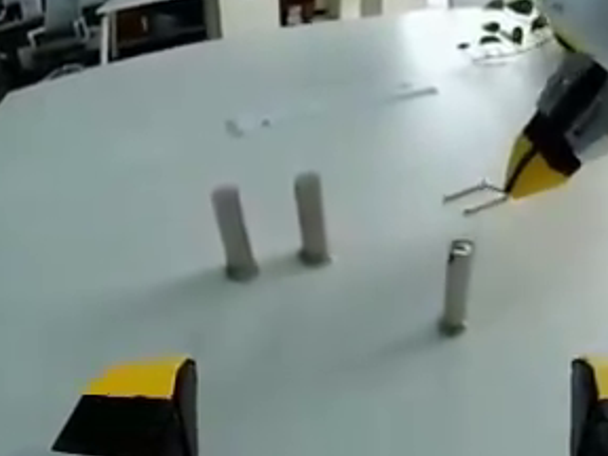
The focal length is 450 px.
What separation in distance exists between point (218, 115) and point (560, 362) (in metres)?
0.51

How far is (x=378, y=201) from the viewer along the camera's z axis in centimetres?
38.4

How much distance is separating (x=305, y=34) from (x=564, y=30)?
33.70 inches

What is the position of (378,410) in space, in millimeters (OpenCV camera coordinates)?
(36, 98, 222)

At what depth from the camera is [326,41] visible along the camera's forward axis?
2.989 ft

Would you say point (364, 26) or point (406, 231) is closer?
point (406, 231)

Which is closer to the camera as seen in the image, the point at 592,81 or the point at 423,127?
the point at 592,81

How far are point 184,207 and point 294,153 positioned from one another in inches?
5.39

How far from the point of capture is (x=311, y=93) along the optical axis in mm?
627

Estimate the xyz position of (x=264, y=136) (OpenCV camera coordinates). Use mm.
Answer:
(-47, -106, 515)

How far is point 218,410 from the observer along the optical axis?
231 millimetres

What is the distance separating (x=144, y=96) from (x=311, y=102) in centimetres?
30.2

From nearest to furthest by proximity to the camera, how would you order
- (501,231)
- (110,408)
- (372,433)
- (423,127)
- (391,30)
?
(110,408) < (372,433) < (501,231) < (423,127) < (391,30)

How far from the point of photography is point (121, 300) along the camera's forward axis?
0.31 metres

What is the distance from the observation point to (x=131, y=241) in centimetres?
36.7

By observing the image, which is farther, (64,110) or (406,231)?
(64,110)

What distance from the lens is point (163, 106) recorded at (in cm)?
63.9

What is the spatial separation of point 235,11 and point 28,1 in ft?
10.22

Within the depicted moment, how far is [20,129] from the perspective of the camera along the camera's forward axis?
64.0 cm

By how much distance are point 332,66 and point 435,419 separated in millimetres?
643

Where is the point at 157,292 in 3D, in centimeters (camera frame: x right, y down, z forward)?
(-10.7, 4.9, 31.3)

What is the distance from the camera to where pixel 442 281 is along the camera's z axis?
29.5 centimetres

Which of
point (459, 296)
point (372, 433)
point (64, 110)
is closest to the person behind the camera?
point (372, 433)
